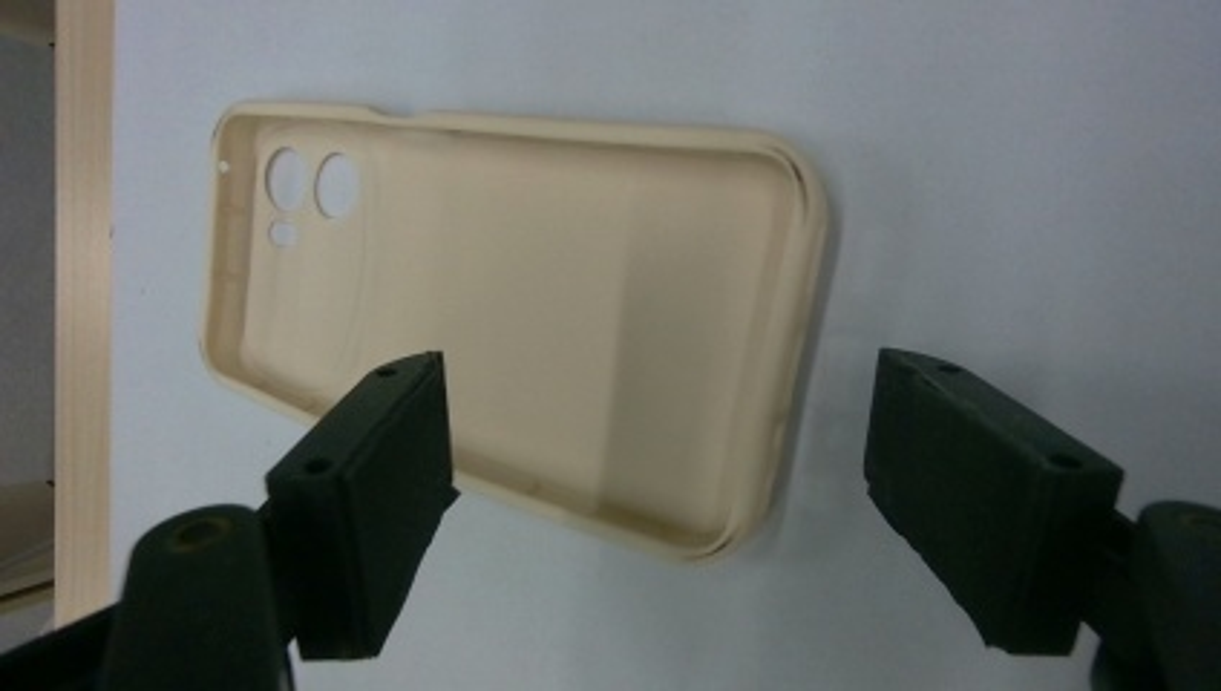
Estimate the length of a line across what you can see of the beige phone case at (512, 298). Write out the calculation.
Real size ≈ 8.3 cm
Edges: (500, 497), (523, 120)
Size in the image = √((523 - 500)² + (497 - 120)²) = 378 px
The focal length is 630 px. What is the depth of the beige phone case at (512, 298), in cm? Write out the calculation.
Depth = focal length × real size / size in the image = 630 × 8.3 / 378 = 13.8 cm
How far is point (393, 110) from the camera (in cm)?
15.9
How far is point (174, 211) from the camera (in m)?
0.21
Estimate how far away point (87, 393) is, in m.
0.28
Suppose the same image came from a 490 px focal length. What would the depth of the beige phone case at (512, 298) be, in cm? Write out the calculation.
Depth = focal length × real size / size in the image = 490 × 8.3 / 378 = 10.8 cm
